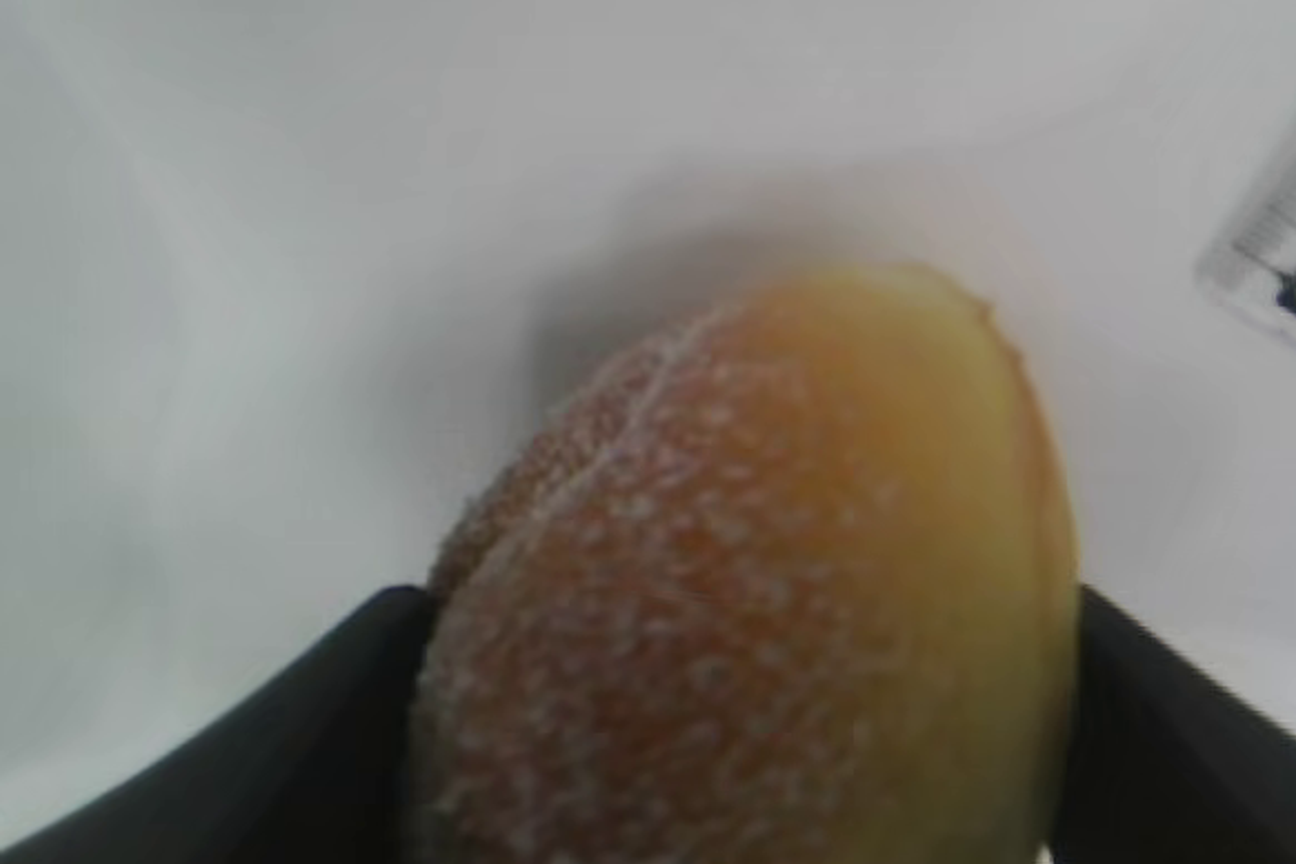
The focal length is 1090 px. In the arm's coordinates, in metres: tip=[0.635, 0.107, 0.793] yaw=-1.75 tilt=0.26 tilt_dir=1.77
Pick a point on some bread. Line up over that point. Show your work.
Bread: pixel (752, 662)
Where the gripper would land: (781, 531)
Error right in the image ~ 0.008 m (measured in the arm's xy plane; from this camera angle, the point appears left of the landing spot)
Error up in the image ~ 0.026 m (measured in the arm's xy plane; from this camera angle, the point appears below the landing spot)
Image right, in the arm's axes = (cos(yaw), sin(yaw)) = (cos(-1.75), sin(-1.75)) = (-0.178, -0.984)
Image up, in the arm's axes = (-sin(yaw), cos(yaw)) = (0.984, -0.178)
Move = error right * image right + error up * image up = 0.008 * (-0.178, -0.984) + 0.026 * (0.984, -0.178) = (0.024, -0.013) m
Target = tip + move = (0.635, 0.107) + (0.024, -0.013) = (0.659, 0.094) m
Length of the move = sqrt(0.024**2 + (-0.013)**2) = 0.027 m
Lined up before the move (within 0.02 m)? 0.027 >= 0.02, so no
